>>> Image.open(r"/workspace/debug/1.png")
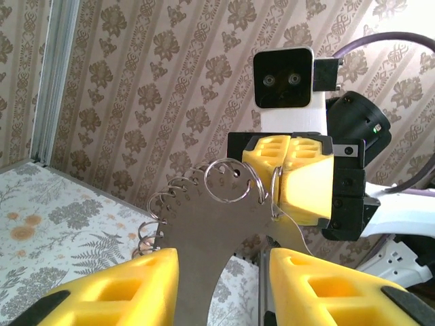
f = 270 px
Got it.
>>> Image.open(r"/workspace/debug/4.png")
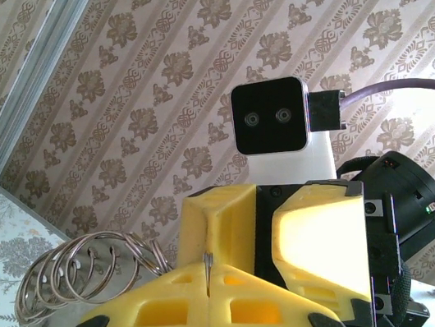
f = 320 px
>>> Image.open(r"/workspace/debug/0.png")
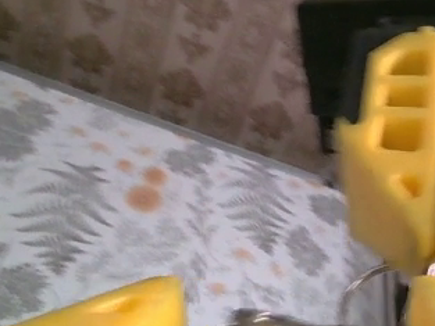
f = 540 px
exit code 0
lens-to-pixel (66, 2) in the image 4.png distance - 62.6 centimetres
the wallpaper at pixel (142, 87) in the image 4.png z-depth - 66.2 centimetres
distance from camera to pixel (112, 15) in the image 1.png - 63.8 centimetres
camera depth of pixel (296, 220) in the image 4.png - 9.6 centimetres
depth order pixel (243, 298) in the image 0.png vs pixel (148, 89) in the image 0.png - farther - Pixel (148, 89) in the image 0.png
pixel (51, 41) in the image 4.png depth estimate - 64.9 centimetres
